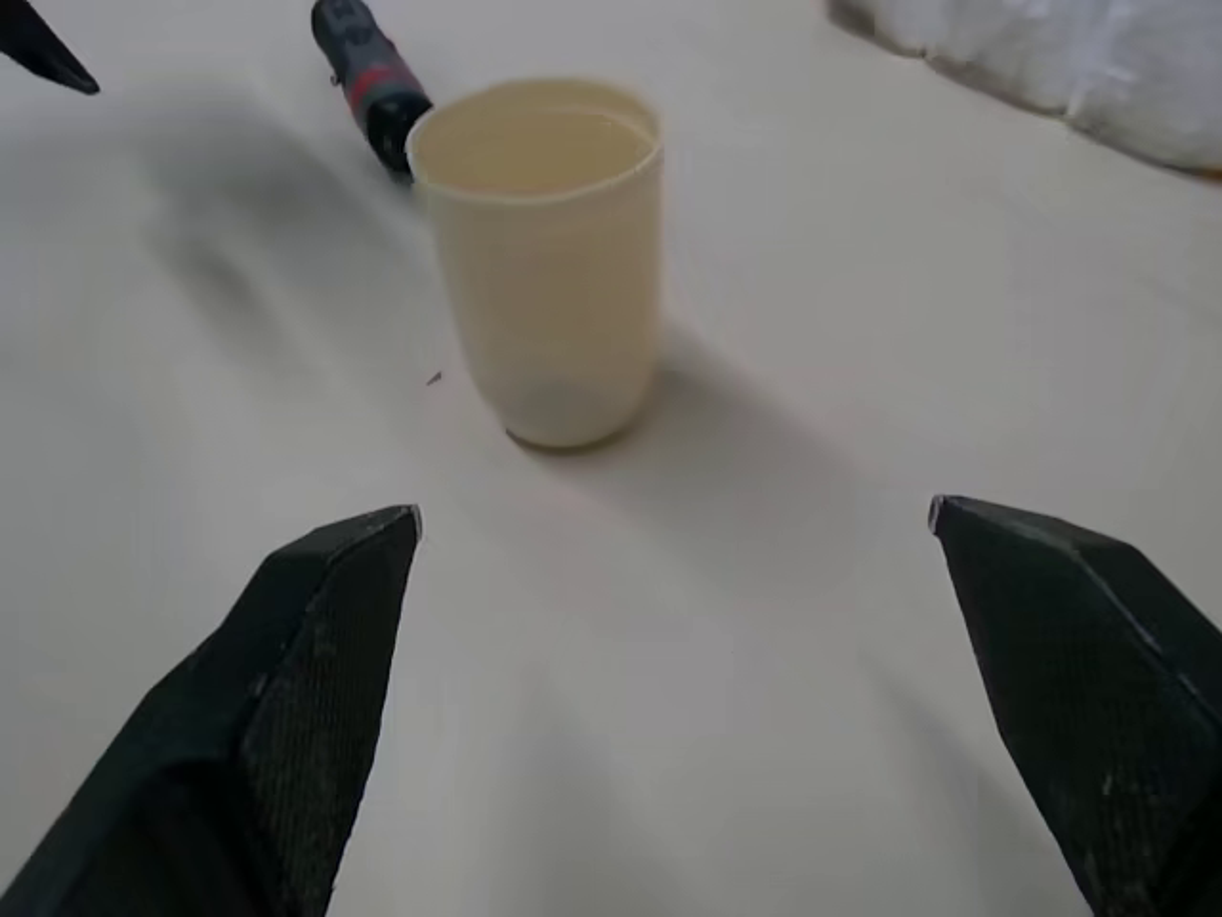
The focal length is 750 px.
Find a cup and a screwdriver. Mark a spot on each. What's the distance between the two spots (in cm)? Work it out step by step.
Cup: at (541, 247), depth ≈ 17.1 cm
Screwdriver: at (369, 79), depth ≈ 32.3 cm
Gap in the image plane ≈ 14.5 cm
Depth gap = 32.3 − 17.1 = 15.2 cm
Total distance = √(gap in the image plane² + depth gap²) = √(14.5² + 15.2²) = 21.0 cm
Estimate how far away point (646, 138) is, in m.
0.187
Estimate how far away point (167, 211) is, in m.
0.317
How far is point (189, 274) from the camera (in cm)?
28.7
